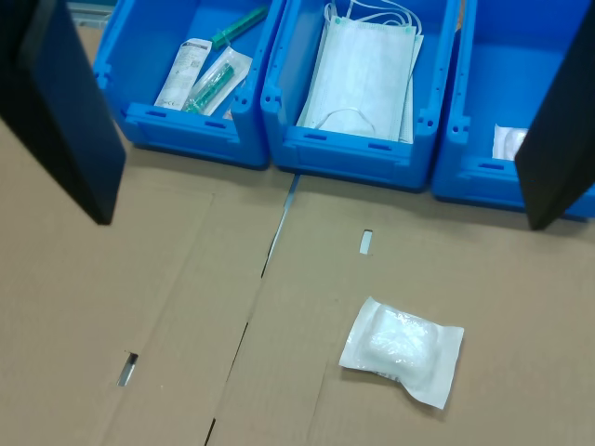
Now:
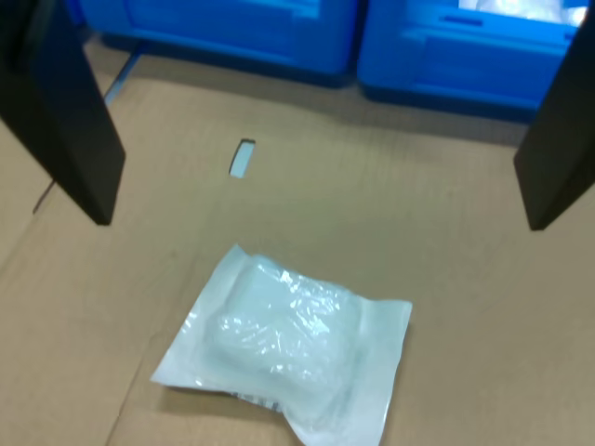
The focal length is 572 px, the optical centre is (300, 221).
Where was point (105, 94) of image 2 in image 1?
[284, 202]
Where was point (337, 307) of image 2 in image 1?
[426, 331]
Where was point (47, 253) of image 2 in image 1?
[272, 299]
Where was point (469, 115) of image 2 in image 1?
[500, 210]
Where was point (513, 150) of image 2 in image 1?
[524, 232]
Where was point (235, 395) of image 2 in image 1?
[376, 373]
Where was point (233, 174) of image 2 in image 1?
[361, 252]
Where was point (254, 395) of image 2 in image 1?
[386, 373]
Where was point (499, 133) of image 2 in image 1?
[518, 221]
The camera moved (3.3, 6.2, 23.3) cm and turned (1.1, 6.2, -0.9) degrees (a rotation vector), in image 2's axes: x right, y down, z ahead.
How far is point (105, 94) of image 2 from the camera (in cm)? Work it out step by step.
In image 1: (284, 202)
Lens distortion: small
Without the rotation = (284, 202) rotated by (-1.1, -6.2, 0.9) degrees = (222, 212)
Disparity in y = 212 − 94 = 118 px
Pixels from centre = 212 − 221 = -9 px
Depth = (focal length × move down − pixels from centre × move ahead) / disparity = (572 × 6.2 − (-9) × 23.3) / 118 = (3546.4 − (-209.7)) / 118 = 3756.1 / 118 = 31.8 cm
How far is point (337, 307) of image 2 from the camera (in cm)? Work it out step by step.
In image 1: (426, 331)
Lens distortion: small
Without the rotation = (426, 331) rotated by (-1.1, -6.2, 0.9) degrees = (361, 342)
Disparity in y = 342 − 307 = 35 px
Pixels from centre = 342 − 221 = 121 px
Depth = (focal length × move down − pixels from centre × move ahead) / disparity = (572 × 6.2 − 121 × 23.3) / 35 = (3546.4 − 2819.3) / 35 = 727.1 / 35 = 20.8 cm
